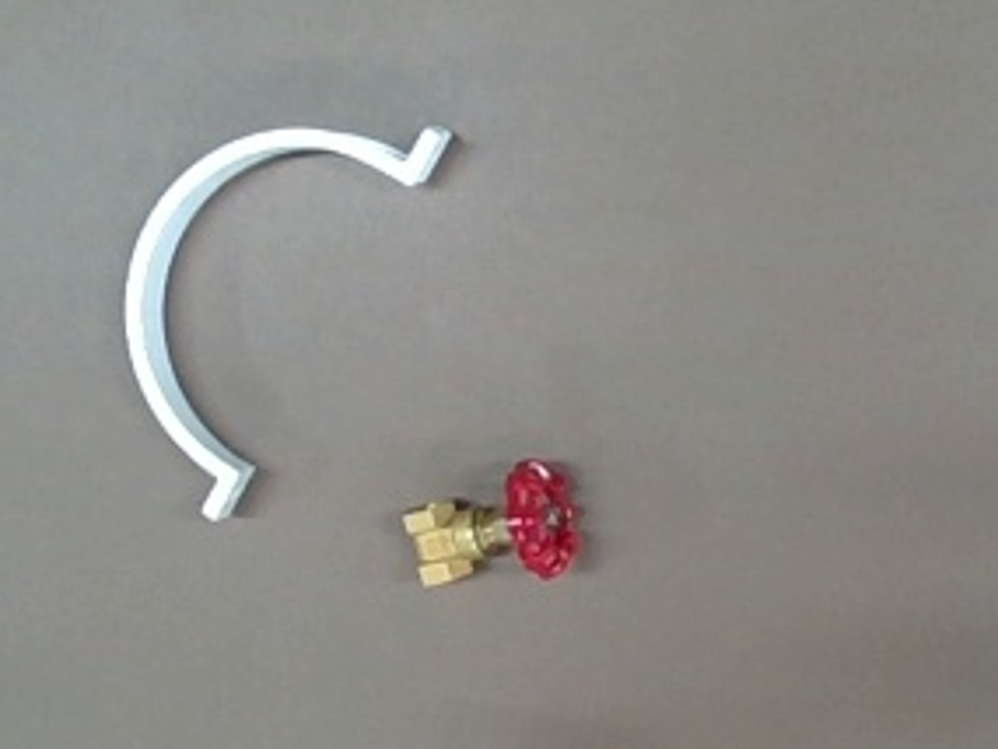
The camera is 0.607 m above the table.
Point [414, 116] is 0.000 m above the table.
